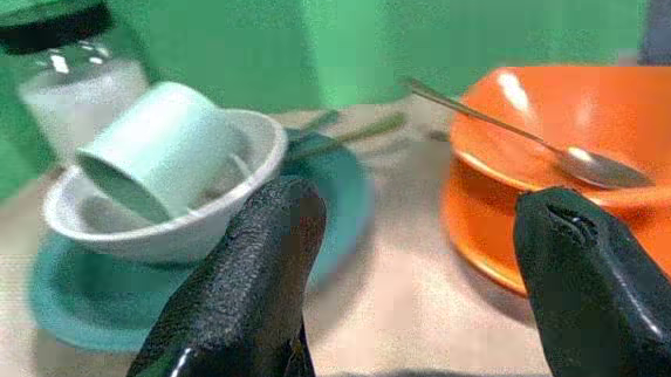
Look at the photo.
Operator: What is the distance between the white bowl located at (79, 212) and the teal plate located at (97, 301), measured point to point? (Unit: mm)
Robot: 64 mm.
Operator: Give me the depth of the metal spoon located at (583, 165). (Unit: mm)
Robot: 328 mm.
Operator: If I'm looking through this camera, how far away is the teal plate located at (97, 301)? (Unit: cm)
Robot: 29.3 cm.
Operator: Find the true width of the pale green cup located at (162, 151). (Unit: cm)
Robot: 9.0 cm.
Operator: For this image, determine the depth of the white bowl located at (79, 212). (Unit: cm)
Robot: 31.8 cm.
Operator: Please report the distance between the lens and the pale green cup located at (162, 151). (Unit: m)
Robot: 0.310 m.
